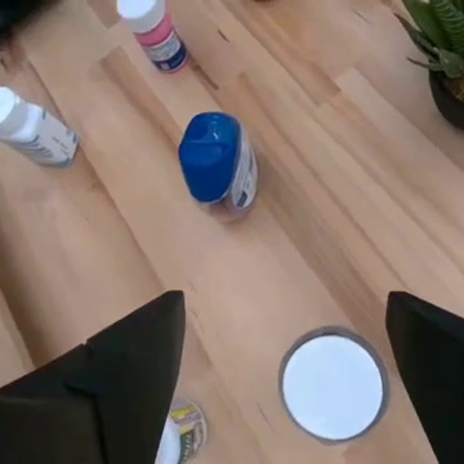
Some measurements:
Left/right direction to push the white bottle at pixel (x=23, y=123) to the blue bottle at pixel (x=217, y=159): right.
The side of the image the white bottle at pixel (x=23, y=123) must move toward to reach the pinkish bottle at pixel (x=152, y=30) is the right.
Vertical direction in the photo, the white bottle at pixel (x=23, y=123) to the pinkish bottle at pixel (x=152, y=30): up.
Sliding the blue bottle at pixel (x=217, y=159) over to the pinkish bottle at pixel (x=152, y=30) would move it in the image in this vertical direction: up.
